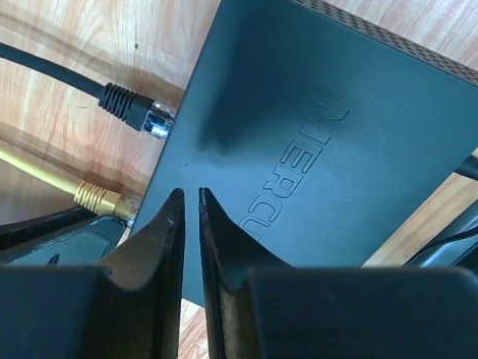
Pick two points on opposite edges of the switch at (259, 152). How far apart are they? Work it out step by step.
Real size ≈ 9.8 cm
Edges: (175, 114), (406, 219)
Size in pixels = sqrt((406 - 175)^2 + (219 - 114)^2) = 254 px
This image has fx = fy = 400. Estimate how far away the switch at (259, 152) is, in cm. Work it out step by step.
Depth = focal length * real size / size in pixels = 400 * 9.8 / 254 = 15.4 cm
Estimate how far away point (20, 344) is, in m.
0.030
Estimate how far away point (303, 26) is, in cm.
12.4
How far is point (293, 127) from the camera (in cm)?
14.3
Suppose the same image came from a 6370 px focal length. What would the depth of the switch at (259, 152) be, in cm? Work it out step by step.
Depth = focal length * real size / size in pixels = 6370 * 9.8 / 254 = 245.8 cm
